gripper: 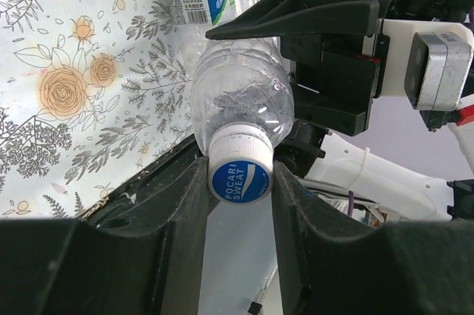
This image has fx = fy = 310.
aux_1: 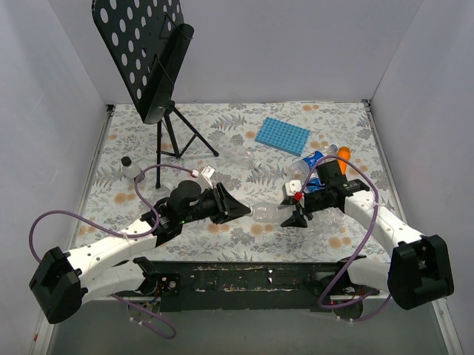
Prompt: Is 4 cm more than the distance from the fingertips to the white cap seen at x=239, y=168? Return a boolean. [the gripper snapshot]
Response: True

